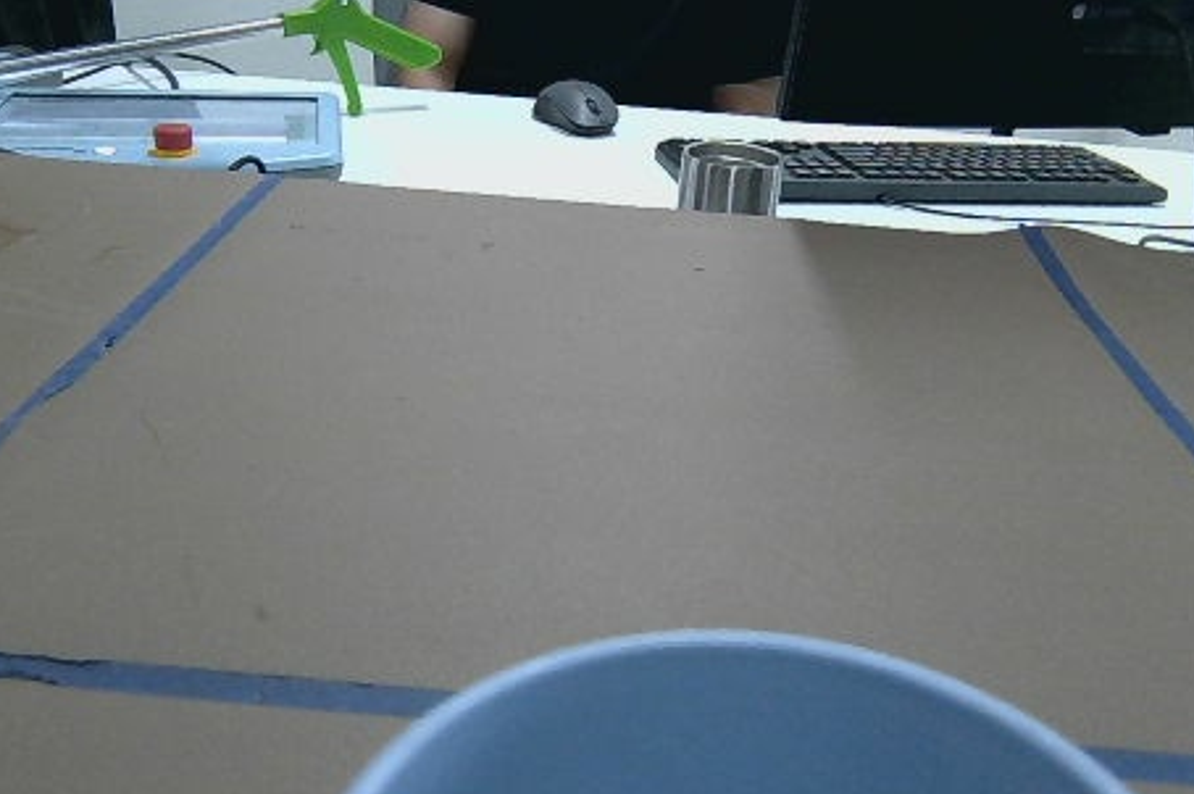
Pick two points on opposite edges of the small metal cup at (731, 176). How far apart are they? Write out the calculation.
Actual size ≈ 5.5 cm
Endpoints: (679, 173), (779, 180)
Apparent size = √((779 − 679)² + (180 − 173)²) = 100 px
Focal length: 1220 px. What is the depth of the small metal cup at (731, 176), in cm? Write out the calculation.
Depth = focal length × actual size / apparent size = 1220 × 5.5 / 100 = 67.1 cm
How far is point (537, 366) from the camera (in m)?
0.459
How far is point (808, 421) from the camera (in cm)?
43.4
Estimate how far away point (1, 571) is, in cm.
31.7
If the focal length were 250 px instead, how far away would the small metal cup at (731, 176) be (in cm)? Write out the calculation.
Depth = focal length × actual size / apparent size = 250 × 5.5 / 100 = 13.8 cm
